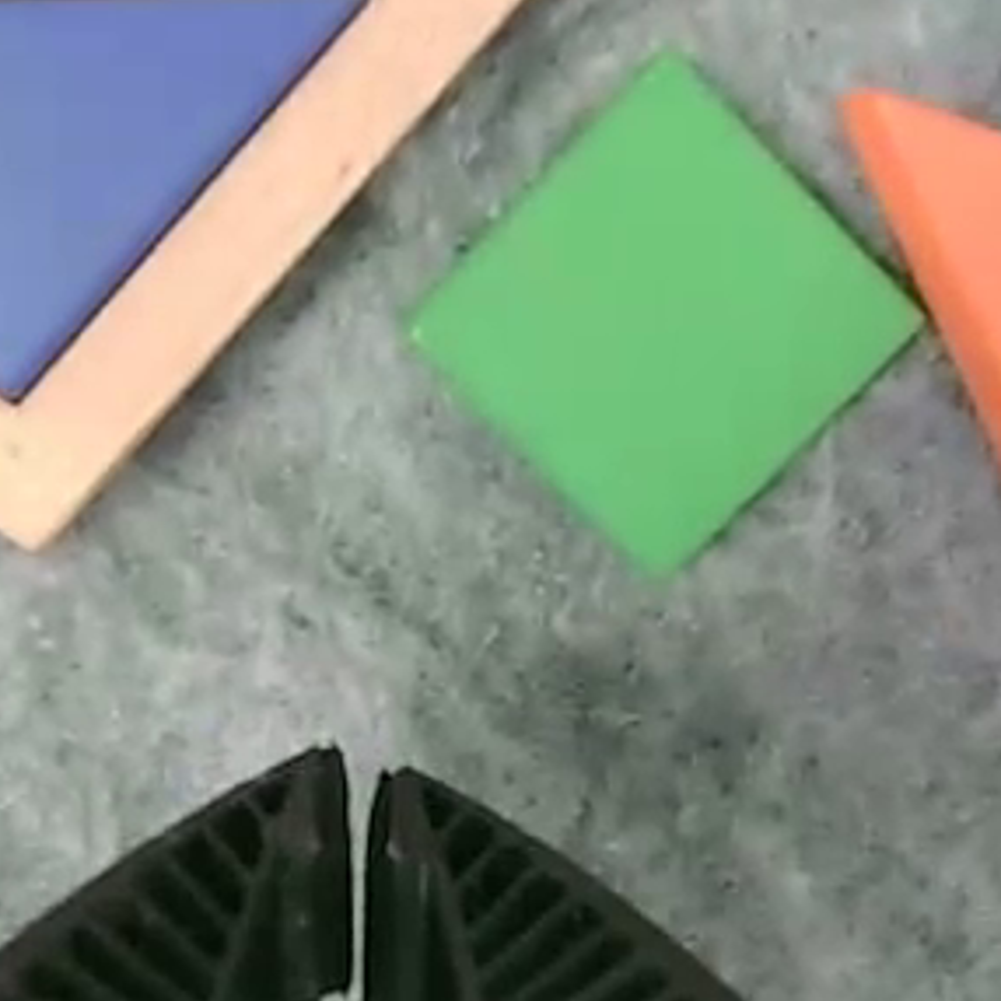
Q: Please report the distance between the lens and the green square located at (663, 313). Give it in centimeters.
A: approx. 14.8 cm
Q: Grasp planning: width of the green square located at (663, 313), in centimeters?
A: approx. 3.6 cm
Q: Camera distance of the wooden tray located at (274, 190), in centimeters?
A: approx. 14.3 cm
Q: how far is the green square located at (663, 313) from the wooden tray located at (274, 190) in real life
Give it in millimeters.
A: approx. 38 mm
